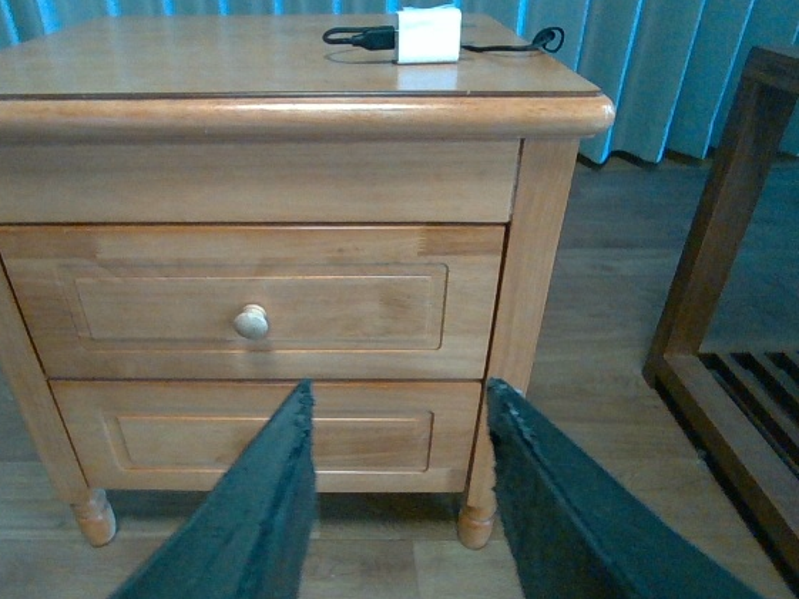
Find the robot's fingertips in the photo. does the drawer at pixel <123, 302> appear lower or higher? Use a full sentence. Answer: In the photo, the drawer at pixel <123, 302> appears higher than the robot's fingertips.
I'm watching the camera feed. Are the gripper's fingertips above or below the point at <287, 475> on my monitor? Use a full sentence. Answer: In the photo, the gripper's fingertips are above the point at <287, 475>.
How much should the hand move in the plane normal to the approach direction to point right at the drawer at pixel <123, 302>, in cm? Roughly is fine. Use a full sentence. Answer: To center the drawer at pixel <123, 302> on the tool axis, the gripper moves 18 centimetres left and 18 centimetres down.
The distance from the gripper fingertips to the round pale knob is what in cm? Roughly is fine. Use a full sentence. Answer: The gap from the gripper tips to the round pale knob is around 34 centimetres.
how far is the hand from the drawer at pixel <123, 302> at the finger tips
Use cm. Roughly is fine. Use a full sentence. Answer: The distance from the fingertips to the drawer at pixel <123, 302> is 39 centimetres.
